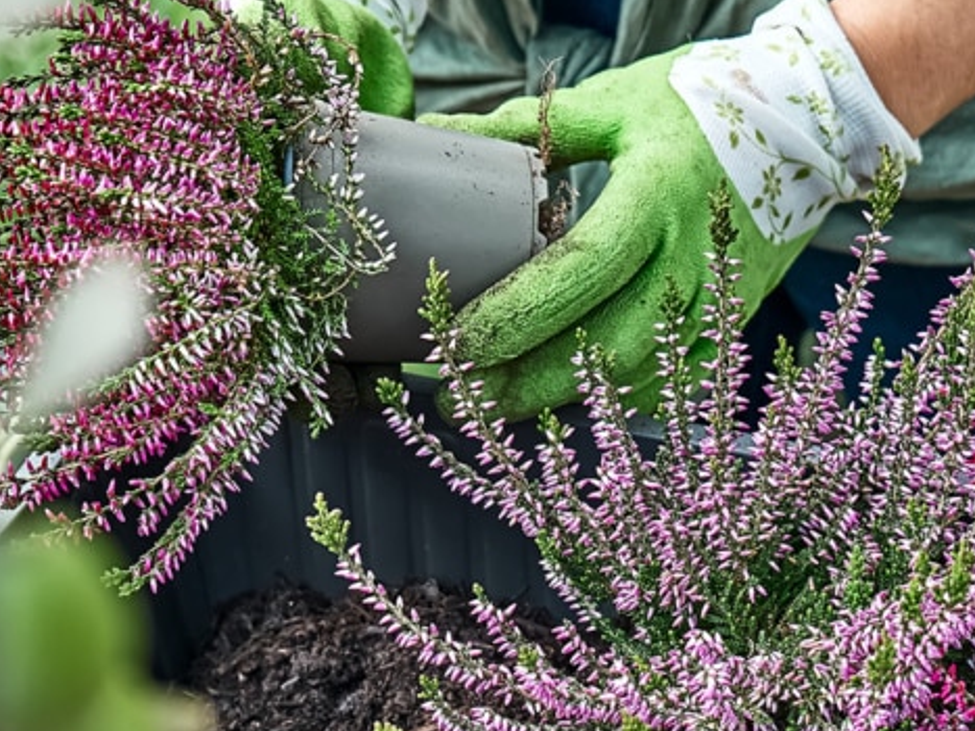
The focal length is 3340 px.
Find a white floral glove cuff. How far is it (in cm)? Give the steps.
Location: (790, 113)
Edge pixels: (742, 36), (840, 199)
Size in the image = √((840 - 742)² + (199 - 36)²) = 190 px
Real size ≈ 7.7 cm
Depth = focal length × real size / size in the image = 3340 × 7.7 / 190 = 135.4 cm
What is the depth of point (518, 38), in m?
1.619
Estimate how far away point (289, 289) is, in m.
1.205
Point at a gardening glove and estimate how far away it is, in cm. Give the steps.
Location: (664, 193)
Edge pixels: (474, 364), (854, 51)
Size in the image = √((854 - 474)² + (364 - 51)²) = 492 px
Real size ≈ 19.4 cm
Depth = focal length × real size / size in the image = 3340 × 19.4 / 492 = 131.7 cm
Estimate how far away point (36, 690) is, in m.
0.547
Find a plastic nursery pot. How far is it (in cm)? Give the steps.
Location: (437, 226)
Edge pixels: (366, 362), (483, 138)
Size in the image = √((483 - 366)² + (362 - 138)²) = 253 px
Real size ≈ 9.5 cm
Depth = focal length × real size / size in the image = 3340 × 9.5 / 253 = 125.4 cm
